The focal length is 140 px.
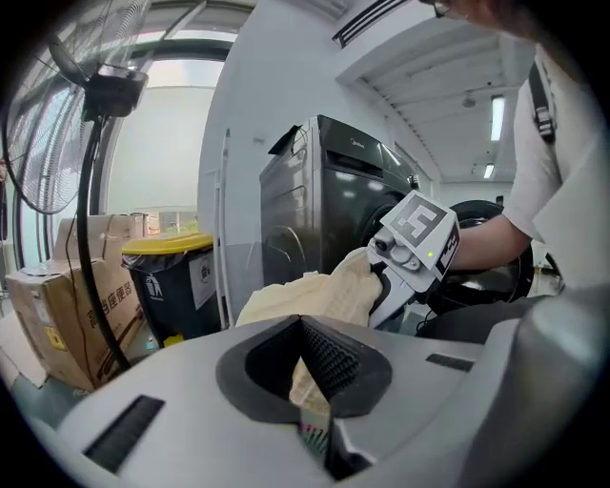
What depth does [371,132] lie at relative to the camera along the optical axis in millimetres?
1506

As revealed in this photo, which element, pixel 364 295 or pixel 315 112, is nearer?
pixel 364 295

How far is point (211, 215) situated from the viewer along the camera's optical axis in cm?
76.7

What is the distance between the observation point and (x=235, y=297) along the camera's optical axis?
68.8cm

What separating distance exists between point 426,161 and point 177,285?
4.937 meters

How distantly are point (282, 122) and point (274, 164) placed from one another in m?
0.806

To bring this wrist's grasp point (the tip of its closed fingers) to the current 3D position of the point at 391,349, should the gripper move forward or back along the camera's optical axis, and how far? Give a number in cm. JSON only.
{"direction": "back", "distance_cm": 5.9}

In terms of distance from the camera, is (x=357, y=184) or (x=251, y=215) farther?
(x=251, y=215)

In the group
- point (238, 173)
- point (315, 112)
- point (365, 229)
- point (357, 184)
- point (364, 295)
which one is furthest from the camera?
point (315, 112)

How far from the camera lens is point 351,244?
1.035 ft

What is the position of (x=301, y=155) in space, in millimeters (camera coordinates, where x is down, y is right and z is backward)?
(-210, 1, -305)

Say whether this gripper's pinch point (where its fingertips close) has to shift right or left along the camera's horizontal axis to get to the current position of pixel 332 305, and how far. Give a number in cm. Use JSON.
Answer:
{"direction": "right", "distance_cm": 2.1}

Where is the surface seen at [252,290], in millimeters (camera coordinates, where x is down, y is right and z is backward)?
(234, -260, -727)

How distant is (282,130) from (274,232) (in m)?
0.933

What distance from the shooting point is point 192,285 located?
0.478 metres

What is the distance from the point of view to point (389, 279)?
15.8 cm

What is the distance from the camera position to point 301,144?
29.9 cm

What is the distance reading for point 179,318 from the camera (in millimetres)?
464

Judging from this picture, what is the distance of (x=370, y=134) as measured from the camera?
149.7cm

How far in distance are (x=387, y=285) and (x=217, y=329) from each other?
2.682 feet

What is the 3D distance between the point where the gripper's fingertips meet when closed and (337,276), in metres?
0.055

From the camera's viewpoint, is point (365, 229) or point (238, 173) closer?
point (365, 229)

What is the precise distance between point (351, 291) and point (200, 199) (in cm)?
91.6

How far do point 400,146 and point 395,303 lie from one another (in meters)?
3.171

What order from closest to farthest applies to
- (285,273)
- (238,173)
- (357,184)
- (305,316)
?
(305,316), (357,184), (285,273), (238,173)

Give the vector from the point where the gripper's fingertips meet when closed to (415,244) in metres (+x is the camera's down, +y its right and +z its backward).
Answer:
(-0.055, 0.109, -0.017)

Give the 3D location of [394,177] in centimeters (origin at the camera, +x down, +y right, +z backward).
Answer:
(-20.8, 28.1, -37.1)
